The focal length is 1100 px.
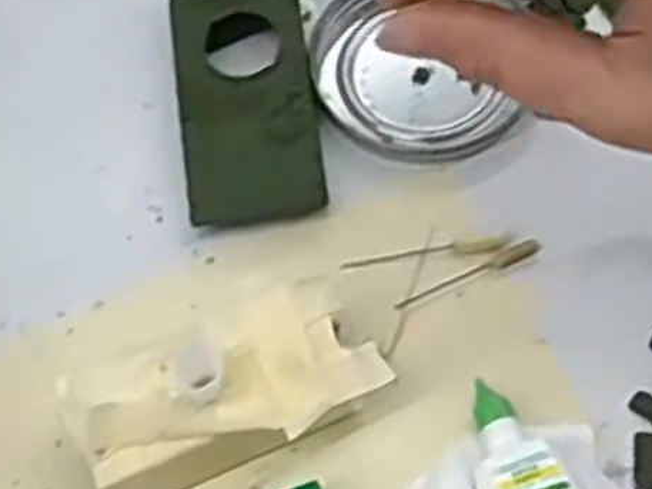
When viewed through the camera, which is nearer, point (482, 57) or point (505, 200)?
point (482, 57)

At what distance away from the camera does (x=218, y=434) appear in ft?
1.006

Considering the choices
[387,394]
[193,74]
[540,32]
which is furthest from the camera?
[193,74]

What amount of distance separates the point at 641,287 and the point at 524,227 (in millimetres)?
42

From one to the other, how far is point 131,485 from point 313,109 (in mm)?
142

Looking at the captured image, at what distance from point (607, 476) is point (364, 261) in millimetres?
102

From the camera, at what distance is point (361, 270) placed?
360 mm

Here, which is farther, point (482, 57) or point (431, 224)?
point (431, 224)

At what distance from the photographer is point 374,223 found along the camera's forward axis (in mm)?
367

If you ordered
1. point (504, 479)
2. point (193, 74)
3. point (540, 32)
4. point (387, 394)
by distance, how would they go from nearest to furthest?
point (540, 32) < point (504, 479) < point (387, 394) < point (193, 74)

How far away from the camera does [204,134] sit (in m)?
0.374

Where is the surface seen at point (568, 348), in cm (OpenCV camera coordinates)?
(7.6, 3.3, 34.3)

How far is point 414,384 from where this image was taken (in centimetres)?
34.1

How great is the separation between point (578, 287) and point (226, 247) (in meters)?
0.116

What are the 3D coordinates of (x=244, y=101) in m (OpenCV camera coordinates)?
(-0.028, -0.049, 0.378)

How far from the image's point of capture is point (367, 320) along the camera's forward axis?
13.85 inches

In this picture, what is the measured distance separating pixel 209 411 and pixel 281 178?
94 mm

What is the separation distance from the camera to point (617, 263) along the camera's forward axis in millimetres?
356

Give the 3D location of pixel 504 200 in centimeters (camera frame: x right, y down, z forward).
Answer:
(5.9, -1.5, 36.7)

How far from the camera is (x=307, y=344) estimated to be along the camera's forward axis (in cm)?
31.4

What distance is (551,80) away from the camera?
0.248m

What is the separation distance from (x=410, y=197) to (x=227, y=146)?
0.064 m

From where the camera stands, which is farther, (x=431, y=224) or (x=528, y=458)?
(x=431, y=224)
